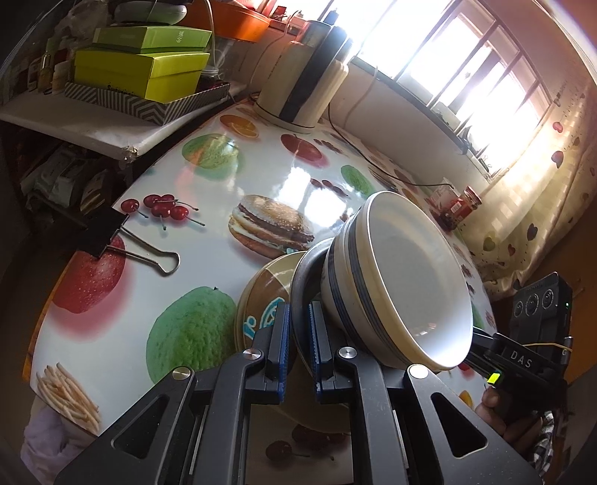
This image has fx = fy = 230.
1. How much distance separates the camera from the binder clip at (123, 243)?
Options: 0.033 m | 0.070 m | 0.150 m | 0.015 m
0.150 m
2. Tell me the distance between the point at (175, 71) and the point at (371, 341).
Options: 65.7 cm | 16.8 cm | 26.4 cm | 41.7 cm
41.7 cm
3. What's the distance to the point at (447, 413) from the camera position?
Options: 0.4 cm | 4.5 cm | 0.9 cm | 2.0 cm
4.5 cm
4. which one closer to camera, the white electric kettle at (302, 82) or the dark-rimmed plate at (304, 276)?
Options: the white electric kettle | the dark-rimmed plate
the dark-rimmed plate
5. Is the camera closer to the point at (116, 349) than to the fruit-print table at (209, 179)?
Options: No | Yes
Yes
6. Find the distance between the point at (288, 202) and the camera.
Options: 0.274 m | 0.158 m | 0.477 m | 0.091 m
0.274 m
